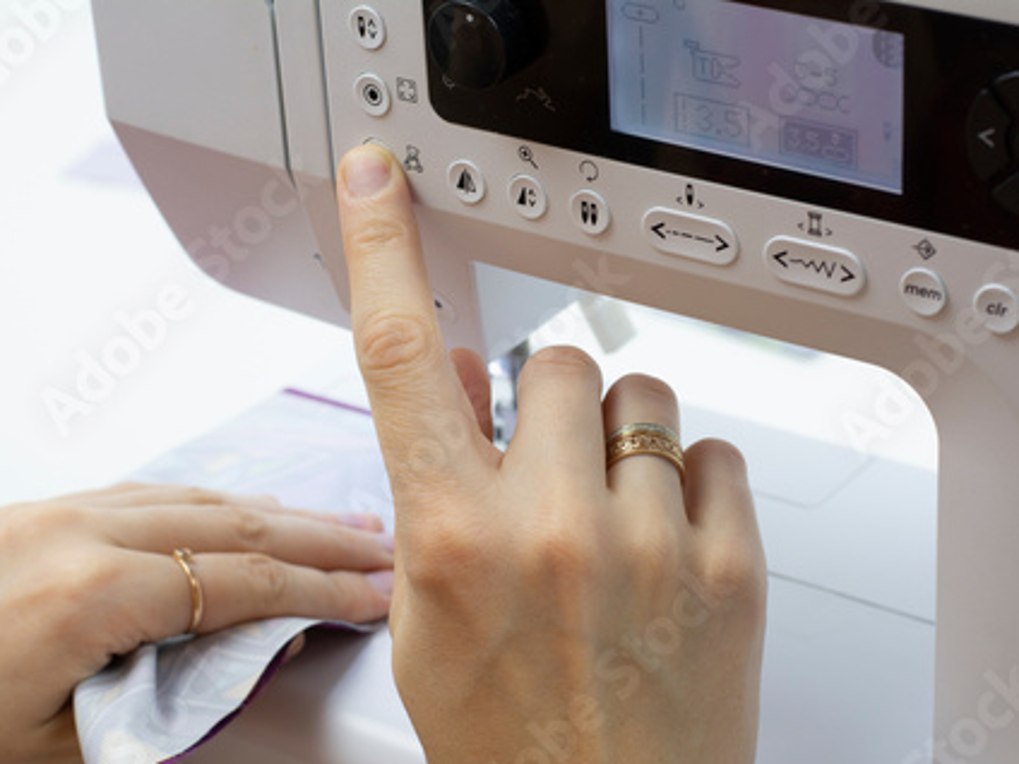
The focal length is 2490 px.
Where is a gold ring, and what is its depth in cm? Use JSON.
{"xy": [193, 587], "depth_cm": 55.3}
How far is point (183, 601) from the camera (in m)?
0.551
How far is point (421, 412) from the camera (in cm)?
48.1
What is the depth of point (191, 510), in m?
0.573
